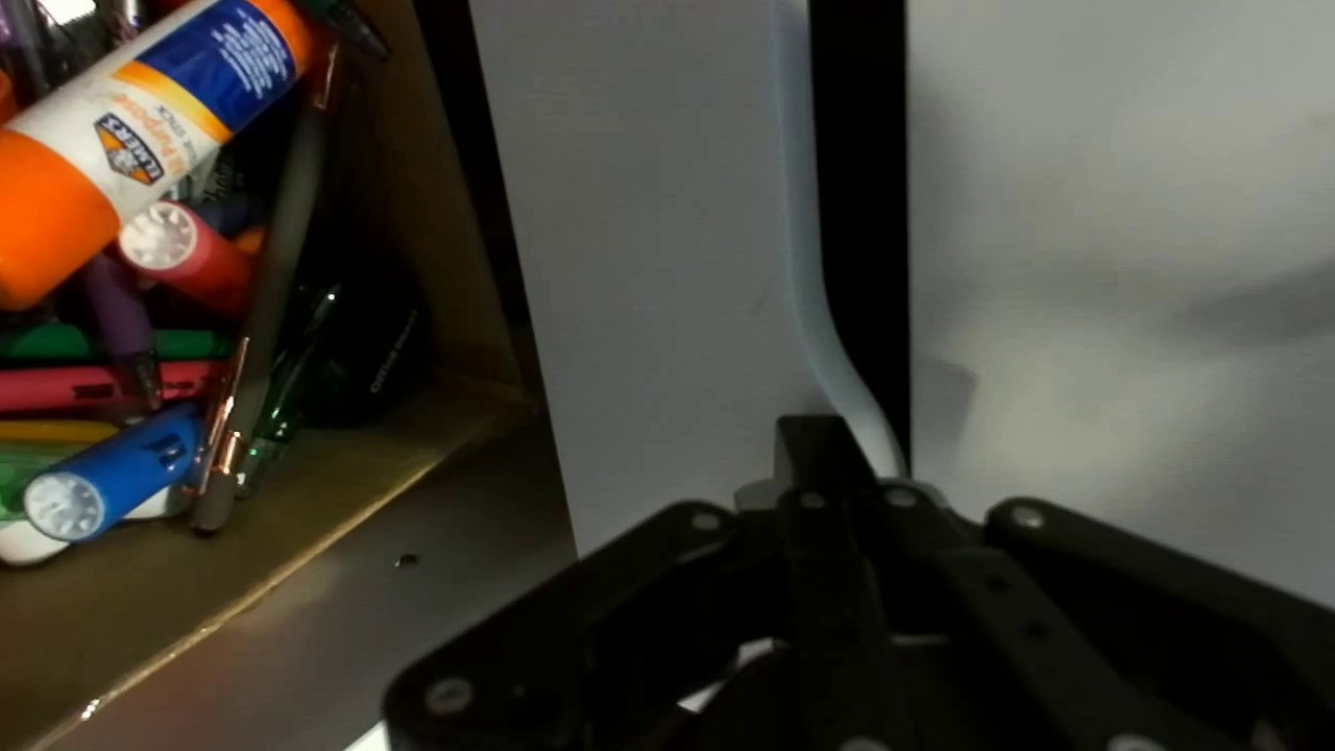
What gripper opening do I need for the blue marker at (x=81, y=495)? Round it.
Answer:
2 cm
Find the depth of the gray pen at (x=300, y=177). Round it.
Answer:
21 cm
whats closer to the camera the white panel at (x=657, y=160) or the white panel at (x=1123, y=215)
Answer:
The white panel at (x=1123, y=215)
